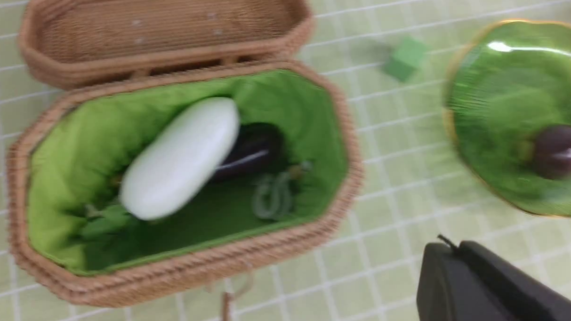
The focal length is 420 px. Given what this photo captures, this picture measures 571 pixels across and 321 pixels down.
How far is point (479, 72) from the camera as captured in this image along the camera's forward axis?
54.2 cm

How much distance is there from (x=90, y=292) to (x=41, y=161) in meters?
0.113

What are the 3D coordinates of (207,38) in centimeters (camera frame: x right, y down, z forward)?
(-8.6, -13.4, 47.2)

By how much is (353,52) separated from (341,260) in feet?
0.884

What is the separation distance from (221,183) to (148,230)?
8.3 cm

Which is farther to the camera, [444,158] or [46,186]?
[444,158]

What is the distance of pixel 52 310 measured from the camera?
1.302ft

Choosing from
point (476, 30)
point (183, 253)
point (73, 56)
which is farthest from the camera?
point (476, 30)

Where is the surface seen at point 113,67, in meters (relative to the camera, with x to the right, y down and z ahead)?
(-0.148, -0.080, 0.369)

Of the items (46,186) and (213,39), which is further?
(213,39)

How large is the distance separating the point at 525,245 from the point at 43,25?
1.920ft

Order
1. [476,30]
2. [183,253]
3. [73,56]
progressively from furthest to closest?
[476,30] > [73,56] > [183,253]

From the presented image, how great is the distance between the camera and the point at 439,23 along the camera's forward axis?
0.598m

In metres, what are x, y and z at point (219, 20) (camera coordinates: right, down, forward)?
(-0.075, -0.157, 0.482)

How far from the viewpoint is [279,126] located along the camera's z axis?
1.380ft

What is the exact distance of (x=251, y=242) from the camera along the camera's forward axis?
322 millimetres

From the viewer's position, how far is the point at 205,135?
1.227ft

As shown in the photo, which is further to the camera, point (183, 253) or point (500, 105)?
point (500, 105)

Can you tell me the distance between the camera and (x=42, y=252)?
0.305 meters

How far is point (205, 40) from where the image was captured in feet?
1.546

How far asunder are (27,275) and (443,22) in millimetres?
588

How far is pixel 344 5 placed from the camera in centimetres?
58.4

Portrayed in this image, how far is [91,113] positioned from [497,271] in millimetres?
336
